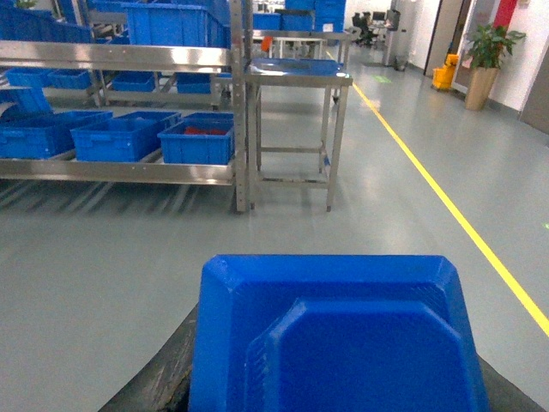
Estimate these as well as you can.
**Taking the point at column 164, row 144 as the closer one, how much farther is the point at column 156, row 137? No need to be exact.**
~33 cm

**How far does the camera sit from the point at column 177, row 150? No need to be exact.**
~175 cm

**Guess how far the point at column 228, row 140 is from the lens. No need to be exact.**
~178 cm

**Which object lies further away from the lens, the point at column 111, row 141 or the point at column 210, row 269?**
the point at column 111, row 141

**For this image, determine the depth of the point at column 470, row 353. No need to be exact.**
~6 cm

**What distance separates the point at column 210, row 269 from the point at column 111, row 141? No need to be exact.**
~193 cm

